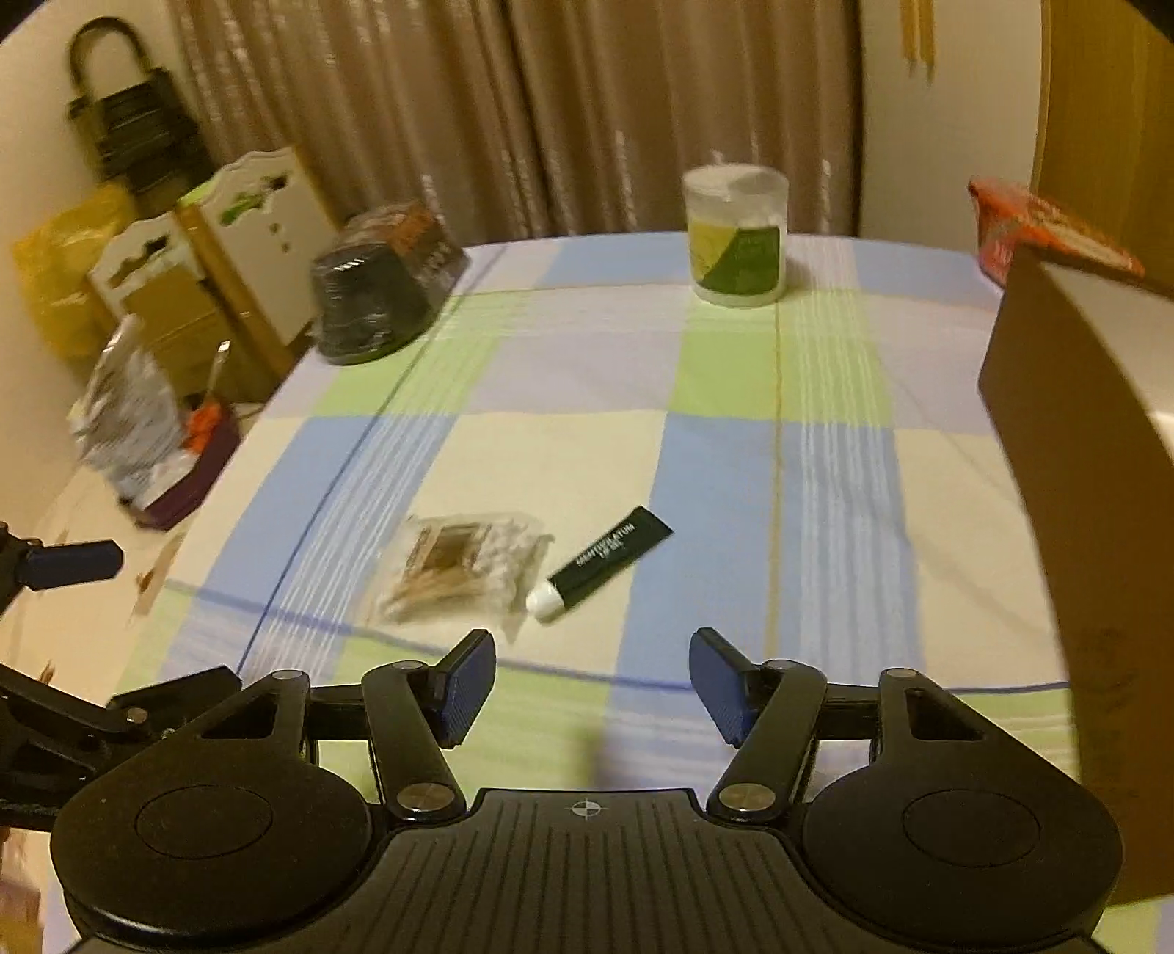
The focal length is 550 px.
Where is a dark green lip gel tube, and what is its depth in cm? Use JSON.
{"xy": [637, 531], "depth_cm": 28.3}
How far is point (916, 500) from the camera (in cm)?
26.6
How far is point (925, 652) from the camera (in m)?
0.213
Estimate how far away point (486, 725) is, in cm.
23.2
